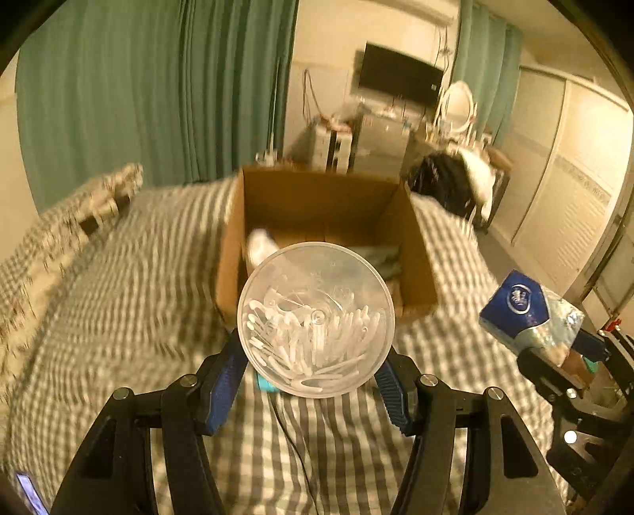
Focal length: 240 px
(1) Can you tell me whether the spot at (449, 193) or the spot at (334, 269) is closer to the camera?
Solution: the spot at (334, 269)
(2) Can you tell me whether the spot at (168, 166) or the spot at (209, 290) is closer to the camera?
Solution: the spot at (209, 290)
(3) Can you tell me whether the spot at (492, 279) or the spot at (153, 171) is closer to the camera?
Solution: the spot at (492, 279)
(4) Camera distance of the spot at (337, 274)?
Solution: 3.8 inches
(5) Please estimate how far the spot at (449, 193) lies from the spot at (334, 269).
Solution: 47.8 inches
